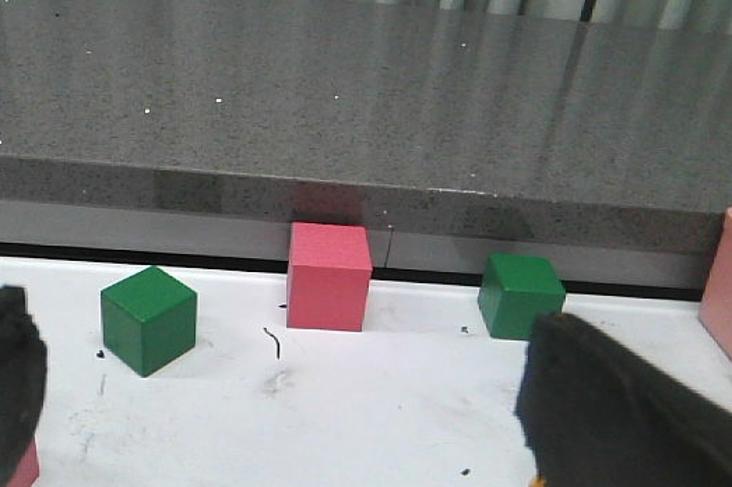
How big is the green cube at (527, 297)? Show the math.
Actual size ~ 6.7 cm
Endpoints: (478, 294), (563, 300)
Apparent size = sqrt((563 - 478)**2 + (300 - 294)**2) = 85 px
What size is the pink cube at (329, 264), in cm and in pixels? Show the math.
Actual size ~ 8.1 cm
Endpoints: (326, 330), (332, 225)
Apparent size = sqrt((332 - 326)**2 + (330 - 225)**2) = 105 px
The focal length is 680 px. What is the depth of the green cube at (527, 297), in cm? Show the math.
Depth = focal length * actual size / apparent size = 680 * 6.7 / 85 = 53.6 cm
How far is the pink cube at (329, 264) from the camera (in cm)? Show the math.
Depth = focal length * actual size / apparent size = 680 * 8.1 / 105 = 52.5 cm
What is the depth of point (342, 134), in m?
0.625
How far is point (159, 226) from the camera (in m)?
0.570
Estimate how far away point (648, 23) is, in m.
1.155
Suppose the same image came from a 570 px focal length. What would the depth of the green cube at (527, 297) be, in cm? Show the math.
Depth = focal length * actual size / apparent size = 570 * 6.7 / 85 = 44.9 cm
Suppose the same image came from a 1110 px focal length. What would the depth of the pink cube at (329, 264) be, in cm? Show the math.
Depth = focal length * actual size / apparent size = 1110 * 8.1 / 105 = 85.6 cm
